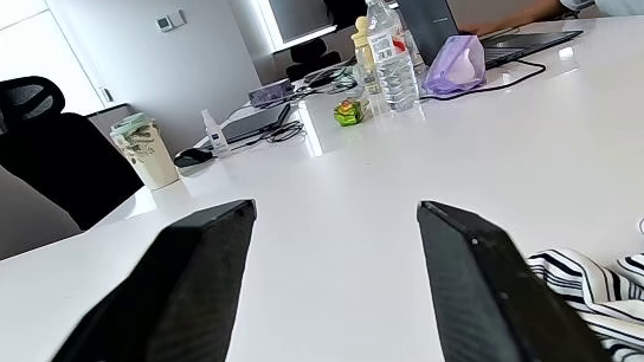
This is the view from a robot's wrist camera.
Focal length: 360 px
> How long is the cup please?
15.7 cm
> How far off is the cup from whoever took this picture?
73.2 cm
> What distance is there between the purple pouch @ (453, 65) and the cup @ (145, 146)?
63.3 cm
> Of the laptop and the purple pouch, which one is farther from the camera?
the laptop
